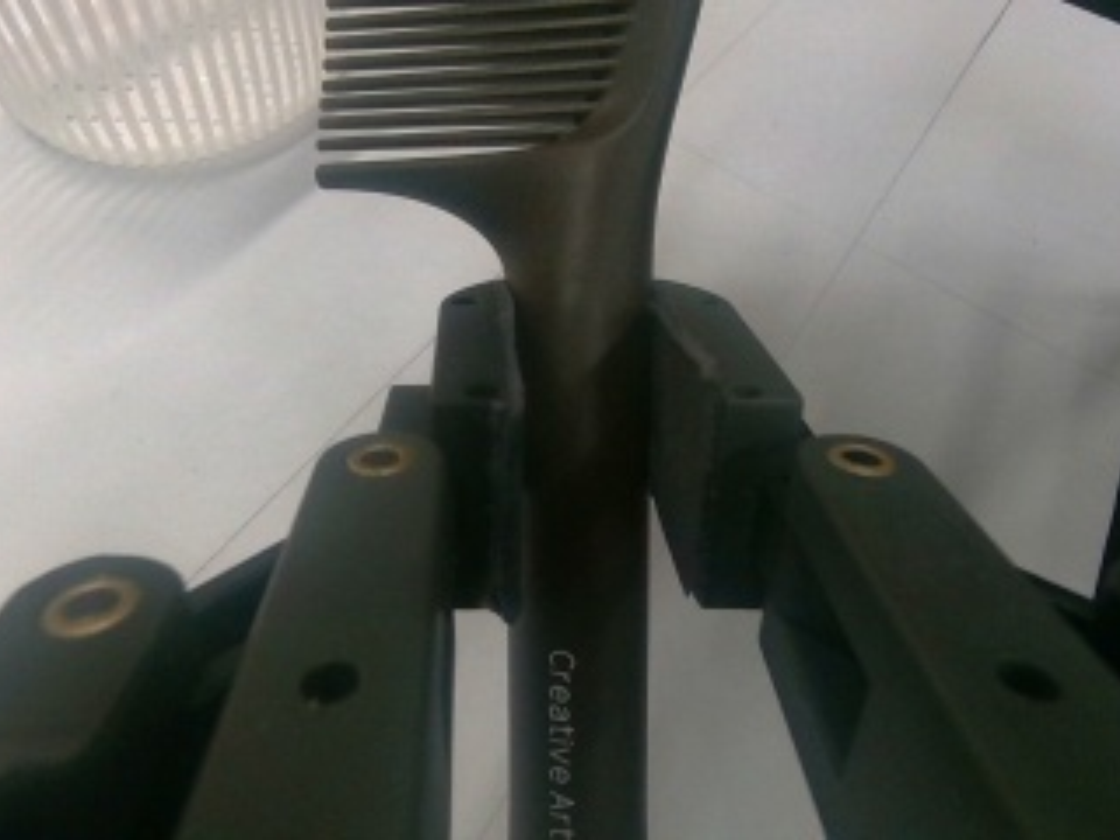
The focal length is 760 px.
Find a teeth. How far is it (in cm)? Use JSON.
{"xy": [481, 75], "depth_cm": 9.2}
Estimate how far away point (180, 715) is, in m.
0.060
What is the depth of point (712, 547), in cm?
8.3
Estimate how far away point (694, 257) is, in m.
0.269
